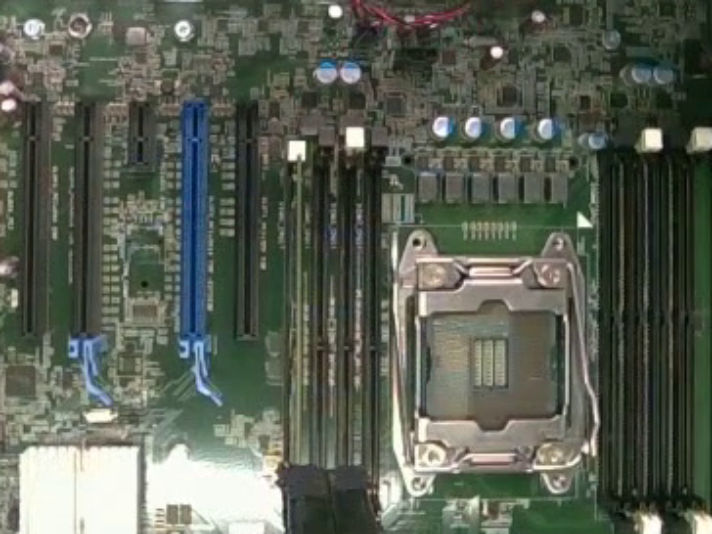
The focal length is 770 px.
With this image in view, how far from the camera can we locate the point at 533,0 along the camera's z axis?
0.930ft

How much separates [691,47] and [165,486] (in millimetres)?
276

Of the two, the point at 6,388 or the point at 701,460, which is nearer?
the point at 6,388

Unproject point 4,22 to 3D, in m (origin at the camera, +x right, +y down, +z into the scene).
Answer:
(-0.138, -0.096, 0.285)

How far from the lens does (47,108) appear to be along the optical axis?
28.6cm

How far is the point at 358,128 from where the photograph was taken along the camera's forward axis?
0.286 m

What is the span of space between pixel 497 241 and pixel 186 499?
6.27 inches

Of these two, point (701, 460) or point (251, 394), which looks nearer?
point (251, 394)

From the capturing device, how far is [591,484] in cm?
32.4

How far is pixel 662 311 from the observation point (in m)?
0.320

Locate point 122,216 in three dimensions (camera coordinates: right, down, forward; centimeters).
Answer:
(-9.2, -2.0, 29.5)

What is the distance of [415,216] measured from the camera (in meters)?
0.309

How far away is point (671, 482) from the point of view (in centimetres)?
32.5

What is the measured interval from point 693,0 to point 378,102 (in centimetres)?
13.8

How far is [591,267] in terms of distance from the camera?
31.9 centimetres

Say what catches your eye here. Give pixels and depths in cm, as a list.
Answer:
- slot bank (327,296): 30.6 cm
- motherboard (151,315): 29.8 cm
- socket (488,362): 31.3 cm

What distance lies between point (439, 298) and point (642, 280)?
84 millimetres
